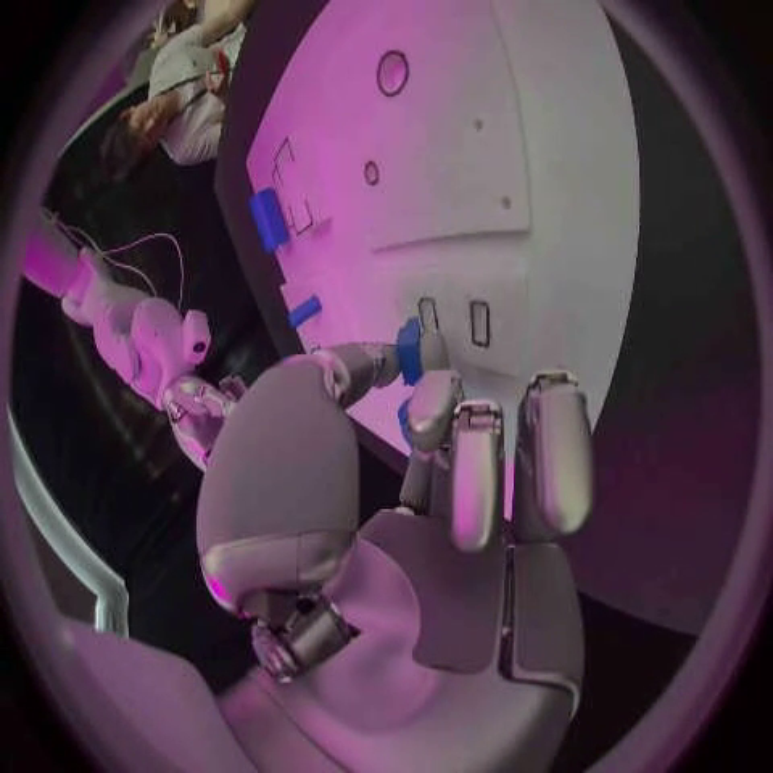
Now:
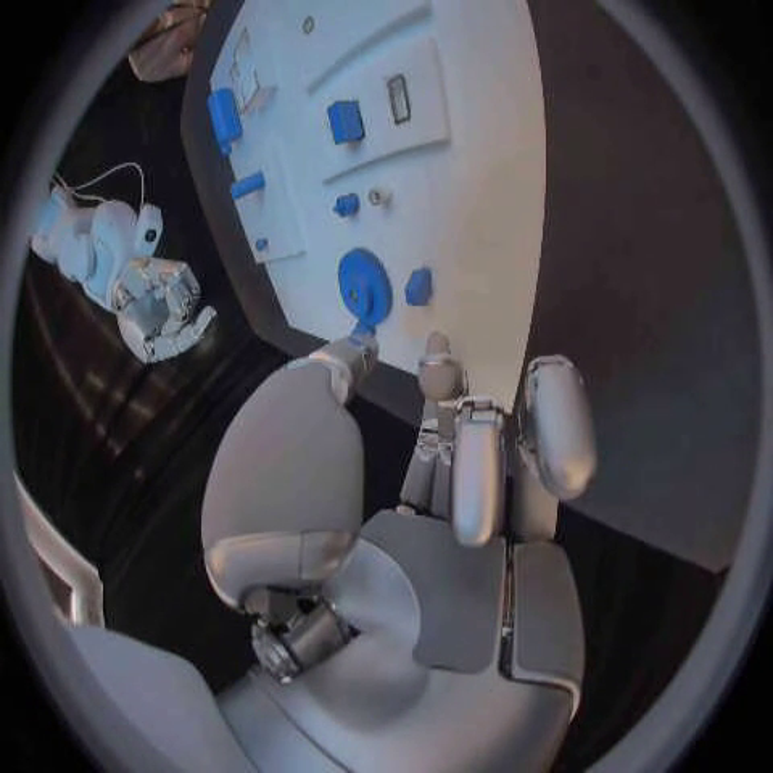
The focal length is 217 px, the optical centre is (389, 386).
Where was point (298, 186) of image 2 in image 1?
[358, 325]
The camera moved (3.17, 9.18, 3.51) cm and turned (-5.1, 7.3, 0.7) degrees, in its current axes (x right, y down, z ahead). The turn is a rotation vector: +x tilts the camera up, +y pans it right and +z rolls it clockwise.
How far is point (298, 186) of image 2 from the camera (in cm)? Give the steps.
Same point in image 1: (358, 325)
Lens distortion: too large to triangulate
Estimated depth ≈ 17.1 cm
